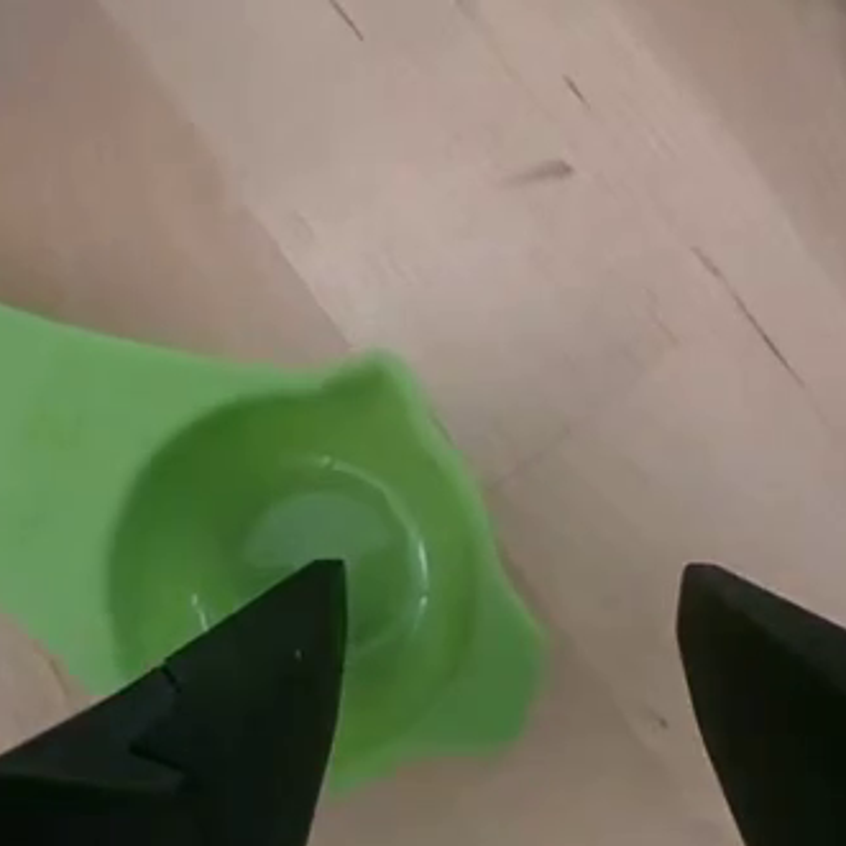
> Required end-effector translation to the green measuring cup seen at (121, 476), in cm? Roughly is fine. Return JSON. Positive means right and down and forward.
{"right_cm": -5, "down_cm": -1, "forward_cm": 1}
